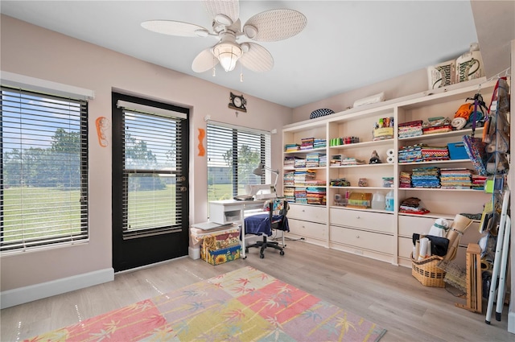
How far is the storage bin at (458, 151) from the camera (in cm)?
268.0
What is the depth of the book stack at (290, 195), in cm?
448.2
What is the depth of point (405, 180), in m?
3.065
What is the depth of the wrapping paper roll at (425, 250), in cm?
253.5
